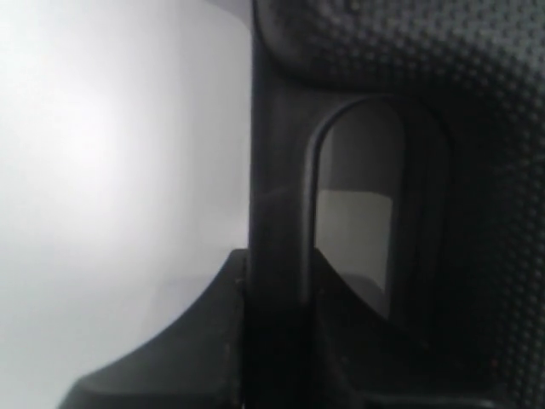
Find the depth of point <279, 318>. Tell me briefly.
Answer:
Maybe 8.7 cm.
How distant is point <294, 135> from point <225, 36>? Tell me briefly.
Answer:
approx 4.9 cm
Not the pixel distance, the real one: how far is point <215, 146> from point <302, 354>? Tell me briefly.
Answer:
roughly 6.0 cm
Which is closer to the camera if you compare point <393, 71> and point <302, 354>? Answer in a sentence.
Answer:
Point <393, 71> is closer.
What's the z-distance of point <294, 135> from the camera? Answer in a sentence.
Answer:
It's 7.8 cm away.
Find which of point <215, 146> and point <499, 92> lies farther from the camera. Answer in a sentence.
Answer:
I'd go with point <215, 146>.
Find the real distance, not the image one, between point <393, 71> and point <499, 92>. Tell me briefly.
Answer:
~1.6 cm
